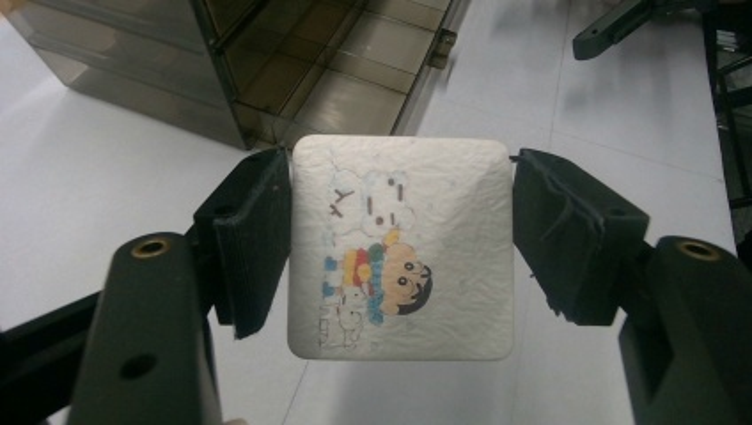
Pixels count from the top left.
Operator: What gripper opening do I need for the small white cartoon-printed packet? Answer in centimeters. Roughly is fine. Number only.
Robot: 5
